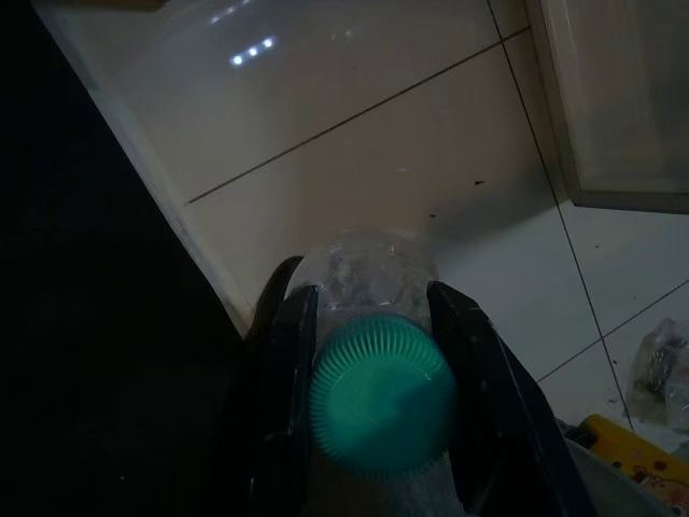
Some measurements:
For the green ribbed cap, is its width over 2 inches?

nope

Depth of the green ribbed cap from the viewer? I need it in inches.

3.0 inches

